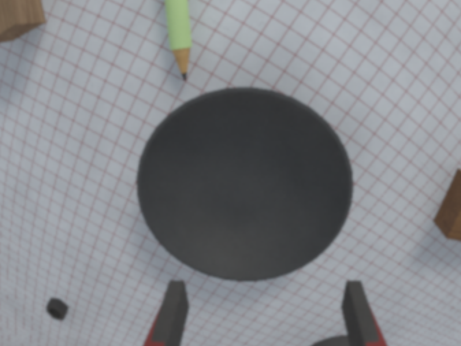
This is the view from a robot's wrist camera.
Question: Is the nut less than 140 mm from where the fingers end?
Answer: nope

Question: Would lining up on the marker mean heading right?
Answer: nope

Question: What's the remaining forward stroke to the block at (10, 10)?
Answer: The fingertips would come level with the block at (10, 10) after a forward move of 97 mm.

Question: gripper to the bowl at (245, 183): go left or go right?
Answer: The bowl is positioned to the gripper's left.

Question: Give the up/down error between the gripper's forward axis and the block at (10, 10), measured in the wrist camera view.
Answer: The end-effector-frame vertical offset from the gripper line to the block at (10, 10) comes out to 139 mm up.

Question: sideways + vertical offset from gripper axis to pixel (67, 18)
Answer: The alignment correction needed for pixel (67, 18) in the gripper frame is 149 mm to the left and 127 mm up.

